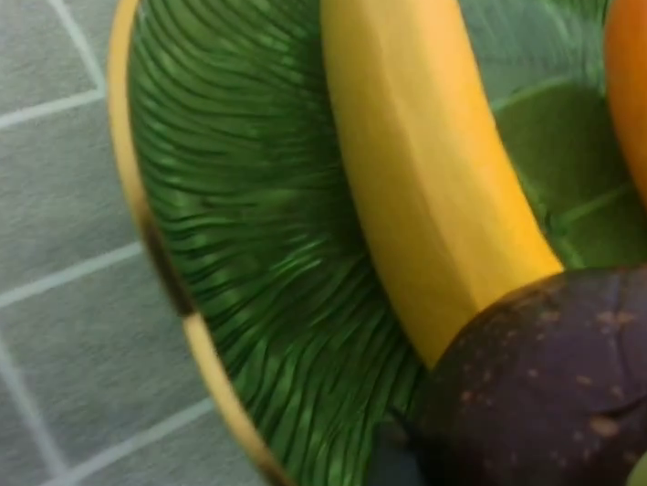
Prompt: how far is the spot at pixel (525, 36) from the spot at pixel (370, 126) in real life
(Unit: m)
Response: Approximately 0.096 m.

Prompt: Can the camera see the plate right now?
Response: Yep.

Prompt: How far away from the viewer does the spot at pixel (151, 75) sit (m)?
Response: Approximately 0.175 m.

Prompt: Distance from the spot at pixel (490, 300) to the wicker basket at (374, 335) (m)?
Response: Not in the image.

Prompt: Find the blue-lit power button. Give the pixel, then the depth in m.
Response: Not in the image.

